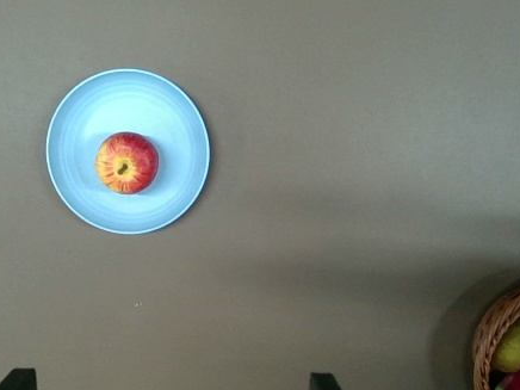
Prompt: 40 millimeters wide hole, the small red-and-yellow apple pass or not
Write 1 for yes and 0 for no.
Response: 0

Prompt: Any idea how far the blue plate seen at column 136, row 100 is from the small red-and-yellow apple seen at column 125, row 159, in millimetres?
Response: About 91 millimeters.

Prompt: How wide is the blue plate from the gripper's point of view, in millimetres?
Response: About 198 millimeters.

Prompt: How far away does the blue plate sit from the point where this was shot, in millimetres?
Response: About 567 millimeters.

